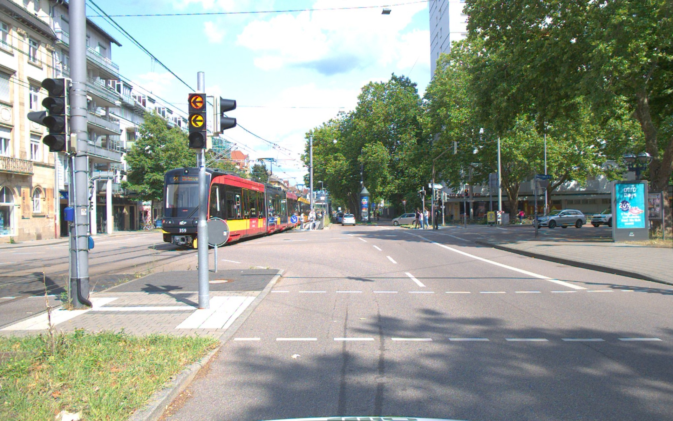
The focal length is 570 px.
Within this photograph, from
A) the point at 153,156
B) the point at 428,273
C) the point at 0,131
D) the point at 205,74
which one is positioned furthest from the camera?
the point at 153,156

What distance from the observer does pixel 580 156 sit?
200 ft

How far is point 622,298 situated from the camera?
980 cm

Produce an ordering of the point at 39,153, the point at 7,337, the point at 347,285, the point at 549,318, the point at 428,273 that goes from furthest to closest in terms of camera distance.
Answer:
the point at 39,153
the point at 428,273
the point at 347,285
the point at 549,318
the point at 7,337

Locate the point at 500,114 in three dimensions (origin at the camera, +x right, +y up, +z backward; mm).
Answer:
(9739, 5457, -34904)

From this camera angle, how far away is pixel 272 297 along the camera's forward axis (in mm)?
10001

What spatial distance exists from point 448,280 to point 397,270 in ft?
8.11

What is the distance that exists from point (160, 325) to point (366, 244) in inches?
788

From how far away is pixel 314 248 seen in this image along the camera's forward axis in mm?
24249

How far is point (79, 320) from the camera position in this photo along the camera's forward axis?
786 cm

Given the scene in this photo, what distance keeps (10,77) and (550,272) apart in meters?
39.8

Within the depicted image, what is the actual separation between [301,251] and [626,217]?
13.2m

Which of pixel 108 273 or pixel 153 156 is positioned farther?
pixel 153 156

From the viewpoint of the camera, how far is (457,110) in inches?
2402

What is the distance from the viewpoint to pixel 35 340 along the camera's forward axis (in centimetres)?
638

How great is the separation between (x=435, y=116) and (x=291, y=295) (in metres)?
54.3

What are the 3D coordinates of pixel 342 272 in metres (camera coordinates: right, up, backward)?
(0.02, -1.58, -14.38)

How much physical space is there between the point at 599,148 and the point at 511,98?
45.7m

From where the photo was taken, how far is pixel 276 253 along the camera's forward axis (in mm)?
21506

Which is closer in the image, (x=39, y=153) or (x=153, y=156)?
(x=39, y=153)

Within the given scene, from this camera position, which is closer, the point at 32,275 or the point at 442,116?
the point at 32,275

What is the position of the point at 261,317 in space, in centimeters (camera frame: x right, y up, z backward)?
(-116, -151, -815)

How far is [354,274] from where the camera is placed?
13841 millimetres
